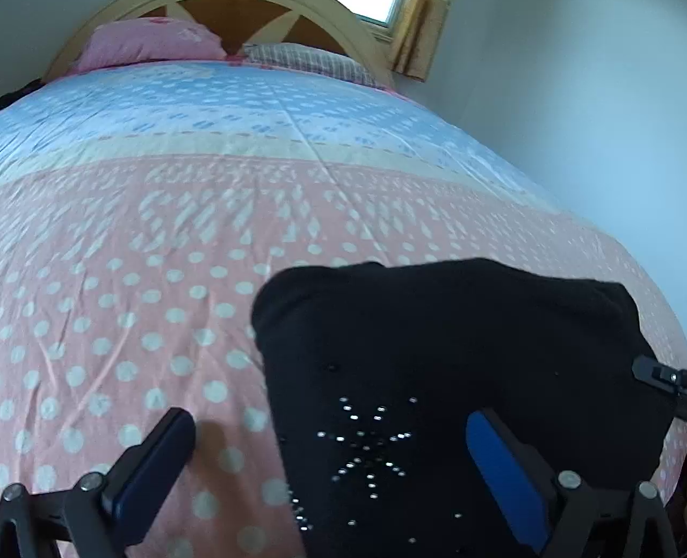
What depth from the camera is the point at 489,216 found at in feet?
1.187

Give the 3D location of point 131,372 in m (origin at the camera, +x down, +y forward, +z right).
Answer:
(0.036, 0.110, -0.086)

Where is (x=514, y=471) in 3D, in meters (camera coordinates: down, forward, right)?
(0.048, 0.067, 0.045)

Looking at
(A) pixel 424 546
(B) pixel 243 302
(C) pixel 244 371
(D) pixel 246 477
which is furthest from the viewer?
(B) pixel 243 302

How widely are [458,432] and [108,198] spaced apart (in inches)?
10.31

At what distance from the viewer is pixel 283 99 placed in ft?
1.887

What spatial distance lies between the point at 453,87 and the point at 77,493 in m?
2.391

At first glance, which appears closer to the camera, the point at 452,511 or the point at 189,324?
the point at 452,511

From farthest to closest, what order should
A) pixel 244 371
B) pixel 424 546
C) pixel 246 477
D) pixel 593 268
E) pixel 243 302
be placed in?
1. pixel 593 268
2. pixel 243 302
3. pixel 244 371
4. pixel 246 477
5. pixel 424 546

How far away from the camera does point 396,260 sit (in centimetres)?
22.6

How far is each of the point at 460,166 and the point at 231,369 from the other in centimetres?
52.6

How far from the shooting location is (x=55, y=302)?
0.120 metres

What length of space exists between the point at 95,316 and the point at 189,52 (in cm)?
125.9

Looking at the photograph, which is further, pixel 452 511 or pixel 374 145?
pixel 374 145

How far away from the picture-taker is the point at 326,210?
0.836 feet

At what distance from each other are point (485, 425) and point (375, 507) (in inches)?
1.62

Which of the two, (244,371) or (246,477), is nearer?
(246,477)

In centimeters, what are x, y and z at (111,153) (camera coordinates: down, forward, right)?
(-13.2, 24.9, -22.3)

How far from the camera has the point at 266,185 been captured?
26.5cm

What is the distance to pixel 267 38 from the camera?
1.297 meters

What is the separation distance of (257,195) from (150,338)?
0.503 ft

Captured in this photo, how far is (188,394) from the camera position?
0.367 feet

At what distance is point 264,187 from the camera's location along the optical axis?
26.0 centimetres
